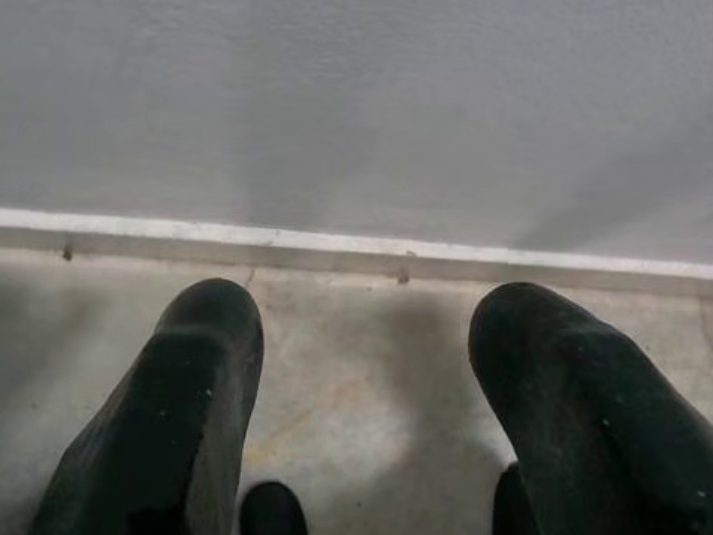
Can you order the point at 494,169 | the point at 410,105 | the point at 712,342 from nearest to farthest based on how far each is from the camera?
the point at 410,105
the point at 494,169
the point at 712,342

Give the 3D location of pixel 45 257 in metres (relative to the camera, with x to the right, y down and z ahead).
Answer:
(-0.348, -0.011, 0.658)

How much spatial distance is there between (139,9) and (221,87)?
0.237 feet

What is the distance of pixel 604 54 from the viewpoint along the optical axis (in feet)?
1.041

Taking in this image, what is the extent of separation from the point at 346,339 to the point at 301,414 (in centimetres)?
9.9

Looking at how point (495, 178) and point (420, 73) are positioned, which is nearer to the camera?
point (420, 73)

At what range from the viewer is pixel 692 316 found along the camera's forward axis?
798 millimetres

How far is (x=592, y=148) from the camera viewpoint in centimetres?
41.3

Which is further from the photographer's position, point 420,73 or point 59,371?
point 59,371

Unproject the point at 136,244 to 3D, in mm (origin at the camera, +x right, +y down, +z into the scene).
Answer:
(-232, -24, 625)

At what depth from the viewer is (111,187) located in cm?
51.4

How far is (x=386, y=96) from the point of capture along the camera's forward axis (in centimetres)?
35.9

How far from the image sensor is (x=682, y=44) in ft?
1.013

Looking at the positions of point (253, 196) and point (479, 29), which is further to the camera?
point (253, 196)

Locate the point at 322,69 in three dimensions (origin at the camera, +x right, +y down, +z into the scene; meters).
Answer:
(-0.019, -0.110, 0.334)

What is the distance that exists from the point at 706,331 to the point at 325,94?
0.664m

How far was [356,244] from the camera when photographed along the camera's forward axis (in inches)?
24.29

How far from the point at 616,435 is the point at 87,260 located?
683 millimetres

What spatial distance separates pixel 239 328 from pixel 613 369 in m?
0.050

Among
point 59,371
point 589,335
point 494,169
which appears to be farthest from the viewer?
point 59,371

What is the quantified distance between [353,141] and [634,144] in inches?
7.26

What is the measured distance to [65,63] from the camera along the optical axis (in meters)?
0.334

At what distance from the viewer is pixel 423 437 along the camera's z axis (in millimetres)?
706
